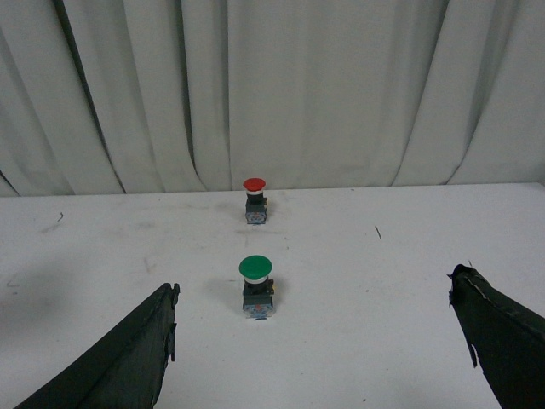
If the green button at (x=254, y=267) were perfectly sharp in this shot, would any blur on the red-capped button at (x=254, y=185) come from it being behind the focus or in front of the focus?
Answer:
Behind the focus
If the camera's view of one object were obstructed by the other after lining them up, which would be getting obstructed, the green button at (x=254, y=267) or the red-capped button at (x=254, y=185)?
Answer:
The red-capped button
